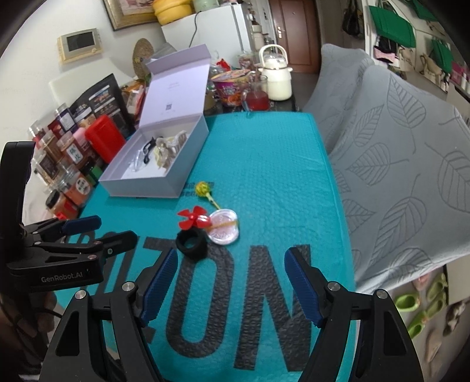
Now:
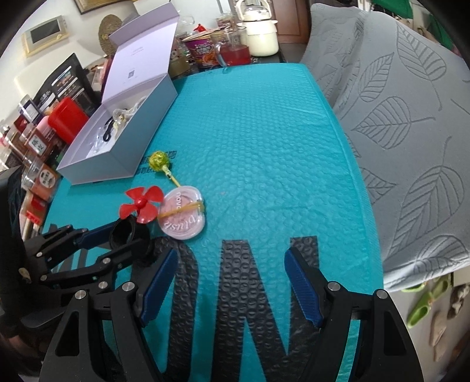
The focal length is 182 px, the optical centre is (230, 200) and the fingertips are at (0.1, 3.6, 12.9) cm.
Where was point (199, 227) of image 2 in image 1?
[235, 237]
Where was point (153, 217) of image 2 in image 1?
[203, 228]
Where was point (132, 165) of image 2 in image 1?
[178, 189]
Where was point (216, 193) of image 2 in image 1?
[246, 215]
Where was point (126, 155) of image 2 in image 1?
[175, 181]
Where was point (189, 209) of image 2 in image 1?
[228, 225]
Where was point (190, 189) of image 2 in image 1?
[229, 212]
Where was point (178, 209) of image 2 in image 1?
[221, 224]
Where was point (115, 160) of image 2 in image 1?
[168, 184]
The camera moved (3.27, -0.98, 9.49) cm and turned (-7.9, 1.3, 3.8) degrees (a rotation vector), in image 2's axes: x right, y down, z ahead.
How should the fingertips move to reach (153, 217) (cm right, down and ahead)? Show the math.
Same point in image 1: (203, 228)
Lens distortion: too large to triangulate
Depth by eye ~ 16.4 cm
Right of the camera ~ -7.4 cm
Down from the camera ~ 1.6 cm
Offset = (right, down, depth) - fingertips = (-7.4, 1.6, 16.4) - (0.1, 3.6, 12.9) = (-7.5, -2.0, 3.5) cm
Between the fingers? no
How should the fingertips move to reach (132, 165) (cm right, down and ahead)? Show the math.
Same point in image 1: (178, 189)
Lens distortion: too large to triangulate
Depth by eye ~ 23.2 cm
Right of the camera ~ -14.3 cm
Down from the camera ~ -5.1 cm
Offset = (right, down, depth) - fingertips = (-14.3, -5.1, 23.2) - (0.1, 3.6, 12.9) = (-14.4, -8.7, 10.3) cm
Between the fingers? no
